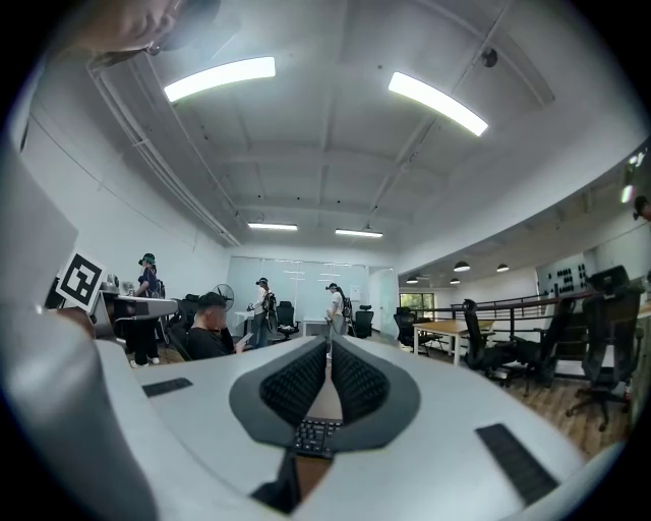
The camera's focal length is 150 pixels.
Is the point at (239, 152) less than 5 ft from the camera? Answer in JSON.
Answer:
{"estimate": false}
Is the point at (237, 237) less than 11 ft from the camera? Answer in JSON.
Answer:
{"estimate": false}
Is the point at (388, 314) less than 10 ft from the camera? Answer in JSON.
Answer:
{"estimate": false}
